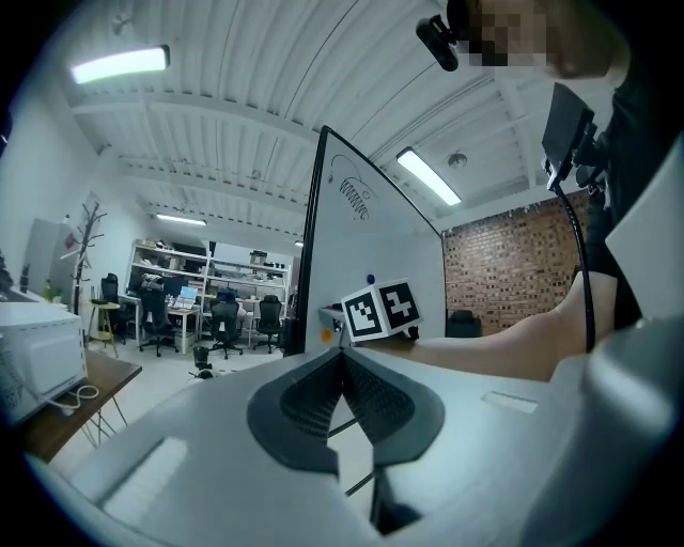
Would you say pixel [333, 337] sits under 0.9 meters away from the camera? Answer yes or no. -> yes
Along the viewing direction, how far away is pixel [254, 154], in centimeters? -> about 170.5 centimeters
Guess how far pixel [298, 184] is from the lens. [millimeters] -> about 2353 millimeters
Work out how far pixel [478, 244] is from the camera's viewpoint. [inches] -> about 81.2 inches
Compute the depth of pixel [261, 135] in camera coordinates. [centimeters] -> about 142.9 centimeters
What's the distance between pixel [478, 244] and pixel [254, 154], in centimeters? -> about 347.5 centimeters
